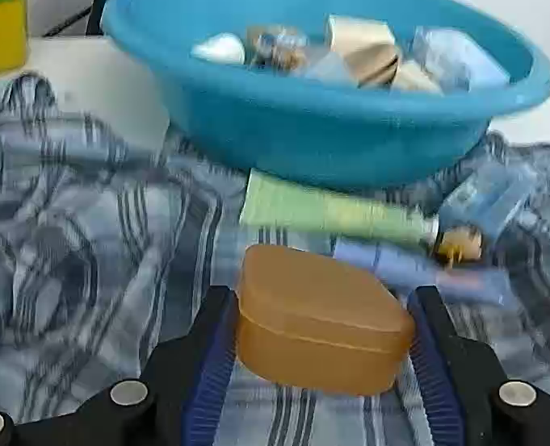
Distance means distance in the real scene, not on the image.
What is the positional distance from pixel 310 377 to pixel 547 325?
0.20m

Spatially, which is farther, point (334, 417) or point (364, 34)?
point (364, 34)

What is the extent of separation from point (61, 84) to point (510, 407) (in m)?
0.47

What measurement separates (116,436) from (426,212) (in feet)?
0.94

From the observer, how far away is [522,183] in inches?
12.87

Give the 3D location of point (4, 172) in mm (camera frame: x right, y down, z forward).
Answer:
(-176, -28, 287)

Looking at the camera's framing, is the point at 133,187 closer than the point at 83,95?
Yes

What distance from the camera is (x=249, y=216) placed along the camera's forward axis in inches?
11.92

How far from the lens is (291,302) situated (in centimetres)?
11.2

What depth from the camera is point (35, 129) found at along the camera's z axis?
0.29 metres

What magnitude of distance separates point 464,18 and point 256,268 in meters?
0.41

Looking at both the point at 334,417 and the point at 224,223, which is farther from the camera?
the point at 224,223

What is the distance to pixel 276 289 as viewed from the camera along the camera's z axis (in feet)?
0.38

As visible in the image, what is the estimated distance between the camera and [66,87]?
0.43m

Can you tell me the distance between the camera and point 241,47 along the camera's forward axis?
0.45 m

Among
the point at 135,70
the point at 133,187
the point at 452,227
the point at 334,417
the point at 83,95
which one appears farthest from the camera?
the point at 135,70

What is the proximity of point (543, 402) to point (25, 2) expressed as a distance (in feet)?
1.70

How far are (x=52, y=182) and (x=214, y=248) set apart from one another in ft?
0.36

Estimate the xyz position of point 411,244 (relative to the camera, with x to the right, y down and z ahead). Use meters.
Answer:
(0.082, 0.014, 0.294)

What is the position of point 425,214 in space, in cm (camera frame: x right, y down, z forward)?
(10.1, -0.5, 32.3)

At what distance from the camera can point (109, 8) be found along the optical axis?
0.31 m

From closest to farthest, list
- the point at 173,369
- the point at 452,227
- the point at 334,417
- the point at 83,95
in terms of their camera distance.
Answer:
1. the point at 173,369
2. the point at 334,417
3. the point at 452,227
4. the point at 83,95

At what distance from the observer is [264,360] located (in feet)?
0.36
